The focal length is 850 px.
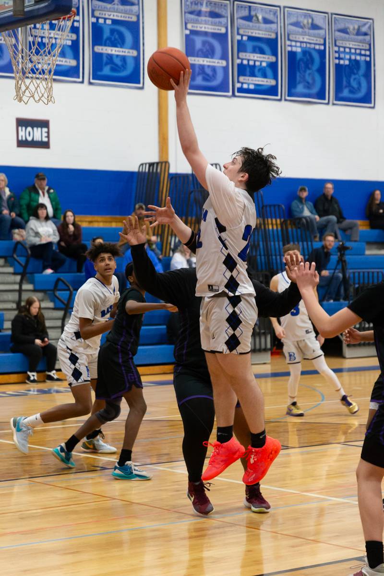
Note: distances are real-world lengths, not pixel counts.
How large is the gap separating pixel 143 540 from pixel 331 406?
17.7ft

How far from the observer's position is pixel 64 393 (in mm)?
10570

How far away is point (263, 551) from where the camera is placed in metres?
4.25

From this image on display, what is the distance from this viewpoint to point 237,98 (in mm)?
16781

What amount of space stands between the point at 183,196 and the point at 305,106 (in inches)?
152

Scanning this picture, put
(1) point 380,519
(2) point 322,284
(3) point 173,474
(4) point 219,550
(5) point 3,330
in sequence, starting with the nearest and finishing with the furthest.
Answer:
(1) point 380,519, (4) point 219,550, (3) point 173,474, (5) point 3,330, (2) point 322,284

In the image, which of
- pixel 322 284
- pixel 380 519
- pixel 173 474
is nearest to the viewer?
pixel 380 519

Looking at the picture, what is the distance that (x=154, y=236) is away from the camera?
1423cm

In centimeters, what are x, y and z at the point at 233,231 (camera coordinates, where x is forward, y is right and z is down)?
(455, 22, -30)

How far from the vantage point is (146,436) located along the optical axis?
25.2ft

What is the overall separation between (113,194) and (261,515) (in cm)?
1111

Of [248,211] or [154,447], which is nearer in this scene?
[248,211]

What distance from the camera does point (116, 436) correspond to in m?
7.71

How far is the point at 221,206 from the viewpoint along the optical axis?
445 centimetres

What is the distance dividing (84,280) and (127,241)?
8.76m

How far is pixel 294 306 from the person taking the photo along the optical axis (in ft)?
16.9

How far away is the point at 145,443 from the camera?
24.0 feet

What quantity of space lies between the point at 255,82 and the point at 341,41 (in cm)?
247

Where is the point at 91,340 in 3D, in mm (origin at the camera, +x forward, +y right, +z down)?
(6793, -799, 416)

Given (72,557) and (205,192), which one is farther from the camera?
(205,192)

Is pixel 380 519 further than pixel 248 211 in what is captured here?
No

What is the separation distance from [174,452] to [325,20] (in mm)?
13235

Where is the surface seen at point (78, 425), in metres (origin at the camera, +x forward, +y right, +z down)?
(8.41, -1.12, 1.35)
